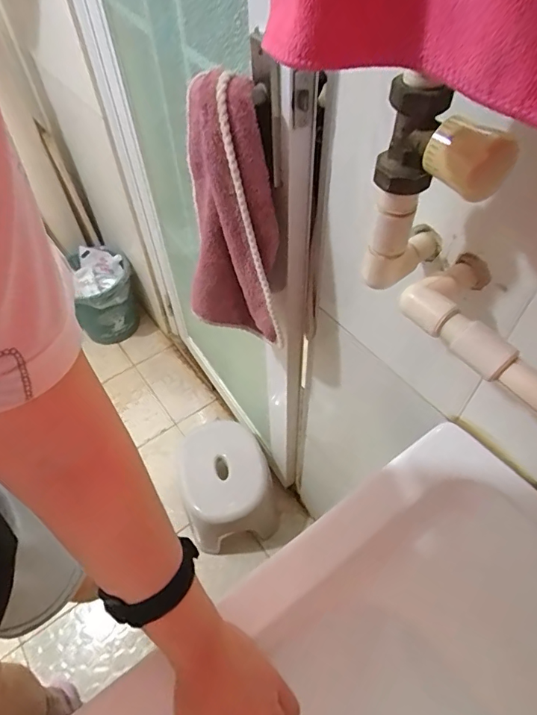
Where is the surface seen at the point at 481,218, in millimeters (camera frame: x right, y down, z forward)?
(200, -131, 427)

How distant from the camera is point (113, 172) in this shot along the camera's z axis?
3.917 ft

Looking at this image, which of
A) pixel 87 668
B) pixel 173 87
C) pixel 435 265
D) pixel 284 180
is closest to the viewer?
pixel 435 265

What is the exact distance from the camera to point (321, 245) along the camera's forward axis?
59.5 centimetres

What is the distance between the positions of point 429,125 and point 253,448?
3.122 feet

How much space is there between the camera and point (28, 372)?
0.750ft

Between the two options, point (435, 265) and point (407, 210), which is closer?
point (407, 210)

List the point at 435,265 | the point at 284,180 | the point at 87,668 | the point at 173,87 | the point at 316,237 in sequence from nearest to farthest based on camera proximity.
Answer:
the point at 435,265, the point at 284,180, the point at 316,237, the point at 173,87, the point at 87,668

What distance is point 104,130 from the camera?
108.8cm

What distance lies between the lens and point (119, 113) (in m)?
0.995

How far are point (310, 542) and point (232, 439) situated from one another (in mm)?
734

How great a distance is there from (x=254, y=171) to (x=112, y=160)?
0.821 m

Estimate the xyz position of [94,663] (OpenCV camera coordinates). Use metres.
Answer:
(-0.411, 0.724, 1.077)

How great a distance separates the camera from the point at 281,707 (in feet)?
1.220

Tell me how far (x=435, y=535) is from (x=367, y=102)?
0.421 meters

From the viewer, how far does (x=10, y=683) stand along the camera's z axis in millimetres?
774

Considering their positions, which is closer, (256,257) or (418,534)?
(418,534)

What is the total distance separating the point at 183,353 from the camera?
1.595 meters

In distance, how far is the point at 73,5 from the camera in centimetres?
87.7

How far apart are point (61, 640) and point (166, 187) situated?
1099 millimetres

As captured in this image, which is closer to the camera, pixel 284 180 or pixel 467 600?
pixel 467 600

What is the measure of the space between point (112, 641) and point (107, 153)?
1.205 metres

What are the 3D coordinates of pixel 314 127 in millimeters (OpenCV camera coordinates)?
(51, -254, 502)
